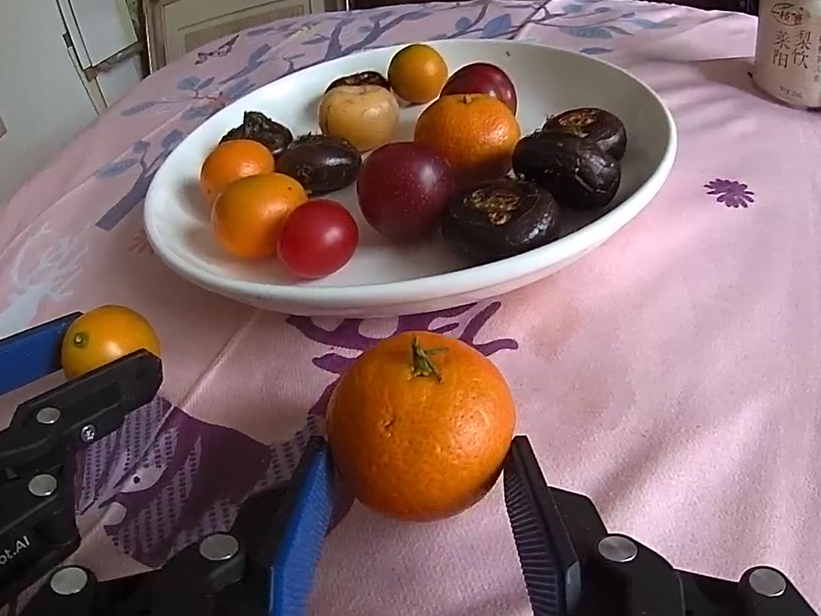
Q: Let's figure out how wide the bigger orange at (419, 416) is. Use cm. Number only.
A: 4.0
